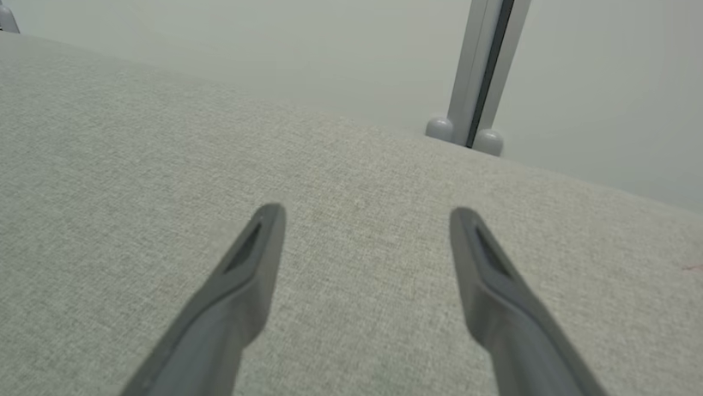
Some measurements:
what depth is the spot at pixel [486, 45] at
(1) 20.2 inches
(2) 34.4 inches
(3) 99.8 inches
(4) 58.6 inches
1
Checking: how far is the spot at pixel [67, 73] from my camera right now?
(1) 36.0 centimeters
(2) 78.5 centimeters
1
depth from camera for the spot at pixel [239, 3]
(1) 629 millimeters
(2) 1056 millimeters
1
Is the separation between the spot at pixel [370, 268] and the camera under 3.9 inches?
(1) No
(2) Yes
1
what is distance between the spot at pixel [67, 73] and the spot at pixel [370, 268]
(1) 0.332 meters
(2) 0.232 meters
1
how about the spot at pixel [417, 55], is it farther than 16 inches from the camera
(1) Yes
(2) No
1
